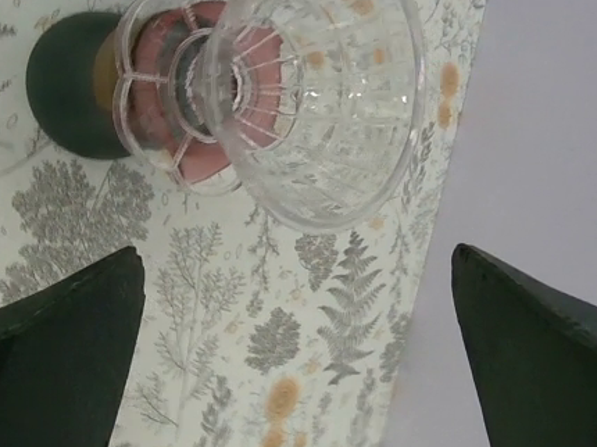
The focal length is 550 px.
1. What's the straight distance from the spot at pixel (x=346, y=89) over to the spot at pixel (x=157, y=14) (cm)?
~8.8 centimetres.
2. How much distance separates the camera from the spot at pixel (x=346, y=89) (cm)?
~21.7 centimetres.
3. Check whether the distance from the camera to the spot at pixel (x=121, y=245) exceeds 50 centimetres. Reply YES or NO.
NO.
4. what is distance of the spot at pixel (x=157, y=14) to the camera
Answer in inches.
~9.0 inches.
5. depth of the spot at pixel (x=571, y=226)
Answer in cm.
~53.1 centimetres.
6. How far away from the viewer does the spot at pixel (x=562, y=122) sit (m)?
~0.553 metres.
